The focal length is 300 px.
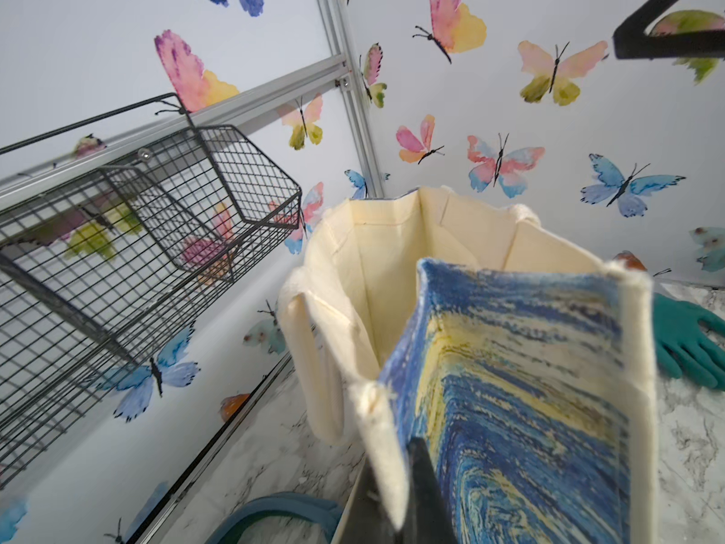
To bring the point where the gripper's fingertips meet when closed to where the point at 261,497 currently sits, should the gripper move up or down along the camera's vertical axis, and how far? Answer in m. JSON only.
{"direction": "down", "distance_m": 0.241}

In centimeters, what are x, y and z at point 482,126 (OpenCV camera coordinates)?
(22.6, -25.5, 55.6)

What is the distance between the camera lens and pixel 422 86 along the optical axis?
0.573 metres

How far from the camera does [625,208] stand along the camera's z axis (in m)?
0.510

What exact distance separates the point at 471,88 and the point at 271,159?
371 millimetres

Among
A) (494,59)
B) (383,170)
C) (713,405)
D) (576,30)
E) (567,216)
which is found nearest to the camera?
(713,405)

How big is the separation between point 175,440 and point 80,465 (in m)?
0.106

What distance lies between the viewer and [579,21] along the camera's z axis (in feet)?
1.331

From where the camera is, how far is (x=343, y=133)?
67.6cm

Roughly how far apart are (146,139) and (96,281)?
6.36 inches

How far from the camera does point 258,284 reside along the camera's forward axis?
1.853 ft

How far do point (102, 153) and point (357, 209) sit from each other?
0.959ft

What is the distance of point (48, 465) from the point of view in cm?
37.9

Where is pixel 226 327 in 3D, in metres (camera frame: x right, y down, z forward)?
(-0.222, 0.087, 0.528)

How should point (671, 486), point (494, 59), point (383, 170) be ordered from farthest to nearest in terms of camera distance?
point (383, 170) > point (494, 59) > point (671, 486)

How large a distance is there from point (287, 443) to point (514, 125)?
0.629 meters

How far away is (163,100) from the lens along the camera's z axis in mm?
397

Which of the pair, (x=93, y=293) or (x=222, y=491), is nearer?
(x=93, y=293)

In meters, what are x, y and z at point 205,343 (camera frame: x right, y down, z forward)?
(-0.244, 0.107, 0.504)

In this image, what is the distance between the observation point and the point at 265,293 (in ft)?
1.896

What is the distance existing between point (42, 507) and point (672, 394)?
794mm

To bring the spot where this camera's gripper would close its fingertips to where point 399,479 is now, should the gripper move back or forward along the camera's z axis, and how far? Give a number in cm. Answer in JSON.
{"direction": "back", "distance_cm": 2.8}

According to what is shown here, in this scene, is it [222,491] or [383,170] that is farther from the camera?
[383,170]

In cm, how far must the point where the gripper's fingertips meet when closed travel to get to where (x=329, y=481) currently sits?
39.8

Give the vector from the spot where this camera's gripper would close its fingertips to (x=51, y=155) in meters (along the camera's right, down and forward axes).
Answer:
(-0.311, -0.158, 0.236)

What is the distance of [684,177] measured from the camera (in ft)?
1.455

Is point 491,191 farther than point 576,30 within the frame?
Yes
